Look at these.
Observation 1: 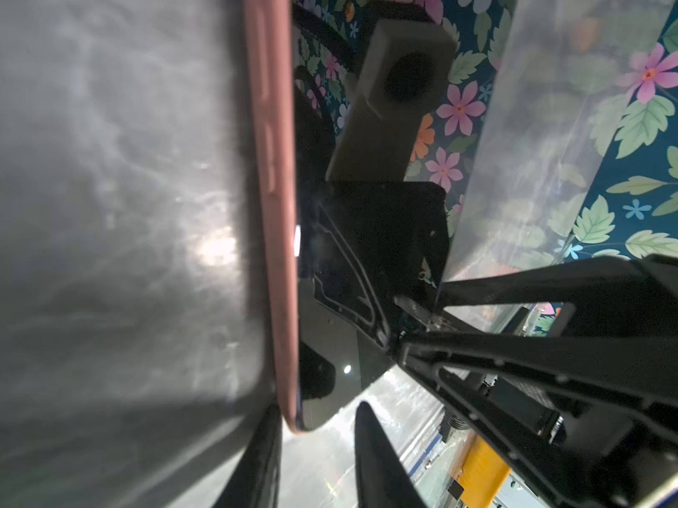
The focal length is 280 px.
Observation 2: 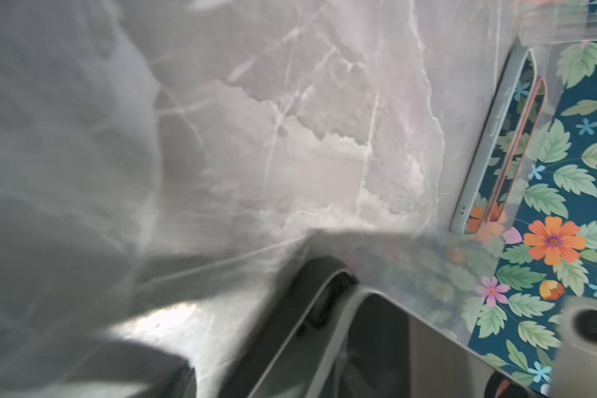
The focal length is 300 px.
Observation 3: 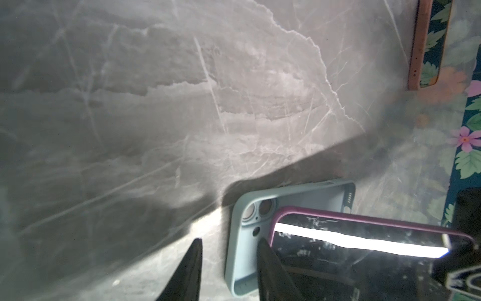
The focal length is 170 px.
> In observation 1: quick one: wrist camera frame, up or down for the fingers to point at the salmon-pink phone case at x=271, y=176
Up
